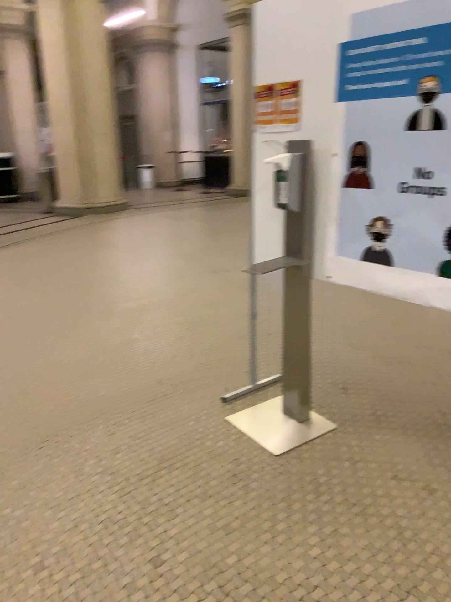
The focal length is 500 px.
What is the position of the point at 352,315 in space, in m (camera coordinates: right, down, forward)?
(1.02, 0.16, 3.97)

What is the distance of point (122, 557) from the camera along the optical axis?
170cm

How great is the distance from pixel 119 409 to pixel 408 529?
1.52m

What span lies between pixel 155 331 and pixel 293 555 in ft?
7.34

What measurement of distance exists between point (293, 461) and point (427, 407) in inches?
34.7

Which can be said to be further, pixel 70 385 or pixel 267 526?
pixel 70 385

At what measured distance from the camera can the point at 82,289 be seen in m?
4.81

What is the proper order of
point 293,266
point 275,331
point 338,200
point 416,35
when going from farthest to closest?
point 275,331 → point 293,266 → point 338,200 → point 416,35

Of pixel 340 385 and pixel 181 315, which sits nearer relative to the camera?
pixel 340 385

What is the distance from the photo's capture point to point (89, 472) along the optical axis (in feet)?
7.04

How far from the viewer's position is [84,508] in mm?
1935

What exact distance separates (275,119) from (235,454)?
1.52 meters

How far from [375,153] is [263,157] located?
631 millimetres

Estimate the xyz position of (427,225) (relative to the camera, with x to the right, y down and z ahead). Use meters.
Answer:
(0.74, -0.25, 1.81)

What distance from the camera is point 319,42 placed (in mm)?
2008

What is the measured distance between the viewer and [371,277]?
2018mm

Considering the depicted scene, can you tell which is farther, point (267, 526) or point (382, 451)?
point (382, 451)

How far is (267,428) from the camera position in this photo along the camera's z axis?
95.9 inches

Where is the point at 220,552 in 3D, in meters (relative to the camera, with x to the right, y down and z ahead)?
(-0.01, 0.89, 1.72)

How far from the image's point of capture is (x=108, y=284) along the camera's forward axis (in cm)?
492

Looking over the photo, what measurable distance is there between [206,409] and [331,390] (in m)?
0.71

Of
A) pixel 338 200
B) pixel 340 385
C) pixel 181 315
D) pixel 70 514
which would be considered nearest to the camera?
pixel 70 514

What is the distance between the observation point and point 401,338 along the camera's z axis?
350 cm
